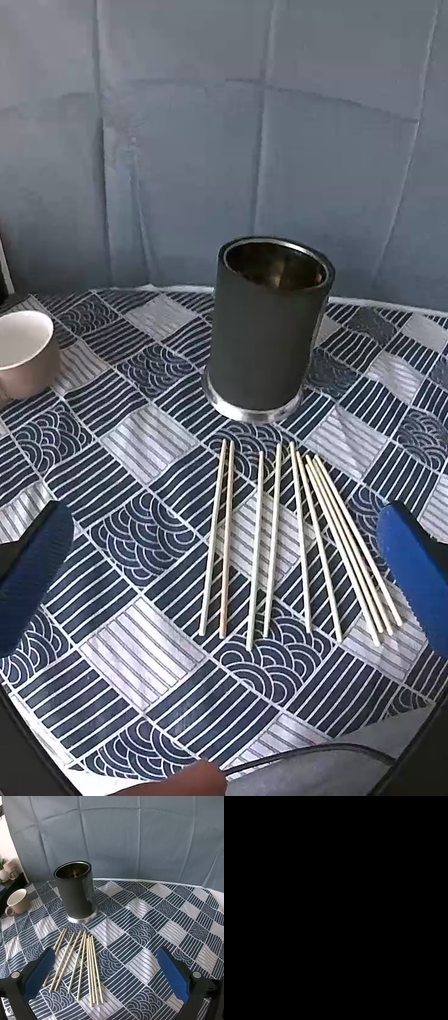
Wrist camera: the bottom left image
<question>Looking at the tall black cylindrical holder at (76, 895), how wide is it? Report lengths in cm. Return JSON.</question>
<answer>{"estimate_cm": 10.3}</answer>
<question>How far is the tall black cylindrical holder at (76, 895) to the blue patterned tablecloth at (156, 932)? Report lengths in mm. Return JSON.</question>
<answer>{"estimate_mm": 262}</answer>
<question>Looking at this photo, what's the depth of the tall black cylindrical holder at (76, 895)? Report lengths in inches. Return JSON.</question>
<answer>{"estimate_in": 13.1}</answer>
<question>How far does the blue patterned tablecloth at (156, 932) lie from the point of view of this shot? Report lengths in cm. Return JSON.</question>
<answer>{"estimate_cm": 36.4}</answer>
